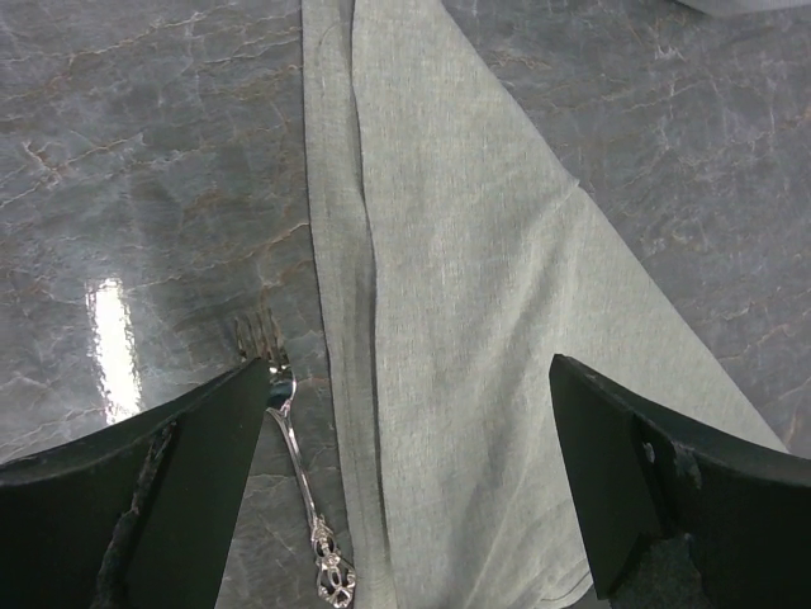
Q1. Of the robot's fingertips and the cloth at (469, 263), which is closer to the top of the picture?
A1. the cloth at (469, 263)

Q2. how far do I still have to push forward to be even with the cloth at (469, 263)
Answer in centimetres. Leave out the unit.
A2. 15.6

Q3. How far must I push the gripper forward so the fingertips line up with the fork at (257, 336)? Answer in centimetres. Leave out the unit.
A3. 8.6

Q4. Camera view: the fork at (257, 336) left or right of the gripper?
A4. left

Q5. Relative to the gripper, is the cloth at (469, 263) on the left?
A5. no

